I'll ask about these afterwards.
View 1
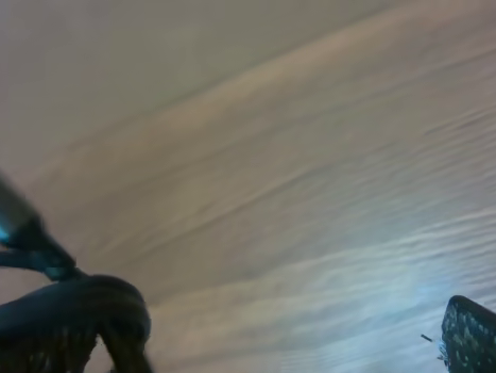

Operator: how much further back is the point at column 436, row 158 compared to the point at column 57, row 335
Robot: Approximately 29.7 cm.
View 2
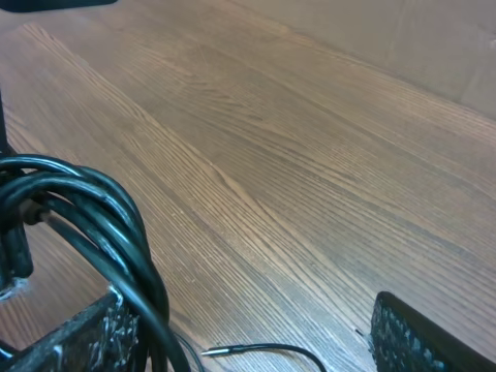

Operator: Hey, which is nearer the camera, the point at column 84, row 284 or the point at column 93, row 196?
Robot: Going with the point at column 93, row 196.
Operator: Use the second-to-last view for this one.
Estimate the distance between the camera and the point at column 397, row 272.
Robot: Maybe 33.8 cm.
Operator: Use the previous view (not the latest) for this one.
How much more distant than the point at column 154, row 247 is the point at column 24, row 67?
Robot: Depth difference is 9.2 cm.
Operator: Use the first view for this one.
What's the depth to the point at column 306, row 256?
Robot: The point at column 306, row 256 sits about 39.2 cm away.
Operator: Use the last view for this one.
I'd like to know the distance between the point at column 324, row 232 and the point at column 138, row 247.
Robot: Looks like 35.5 cm.
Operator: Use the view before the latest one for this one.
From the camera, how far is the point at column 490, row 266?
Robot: That's 30.1 cm.
